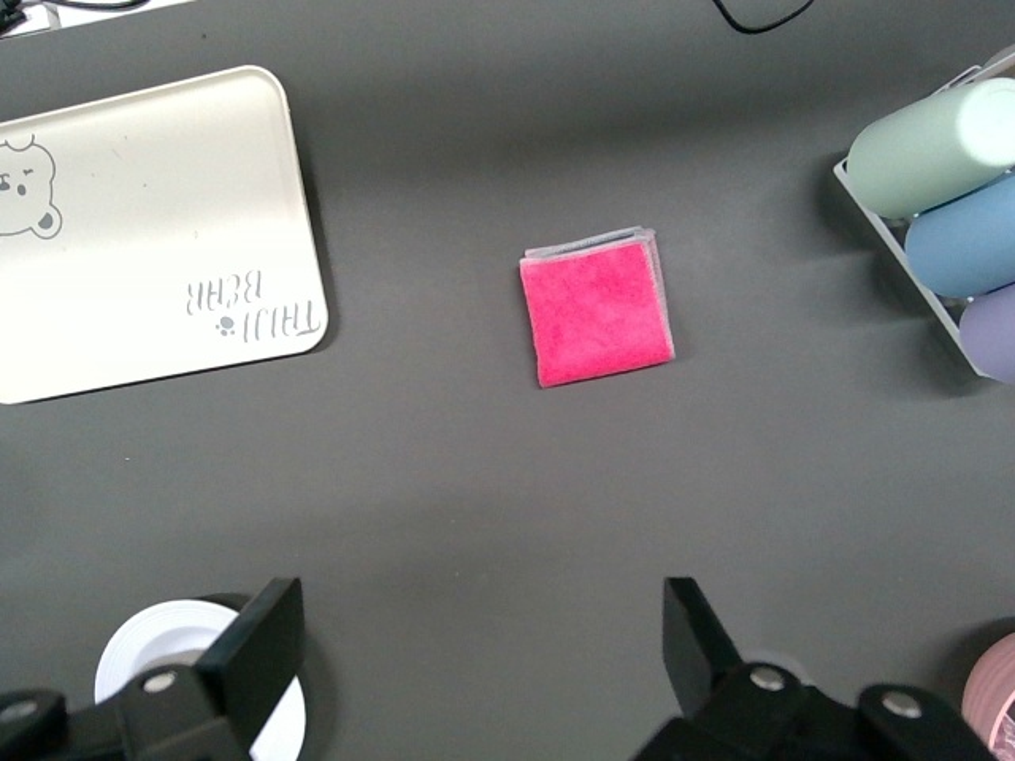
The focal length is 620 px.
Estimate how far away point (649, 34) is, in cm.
52.8
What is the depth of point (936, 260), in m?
0.451
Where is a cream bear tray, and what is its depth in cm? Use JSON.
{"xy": [151, 238], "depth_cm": 59.4}
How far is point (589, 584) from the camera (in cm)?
58.0
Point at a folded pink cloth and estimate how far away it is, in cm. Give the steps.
Location: (597, 308)
Endpoints: (530, 319), (663, 293)
Size in pixels = √((663 − 530)² + (319 − 293)²) = 136 px
Actual size ≈ 11.7 cm
Depth = focal length × actual size ÷ size in pixels = 620 × 11.7 ÷ 136 = 53.3 cm
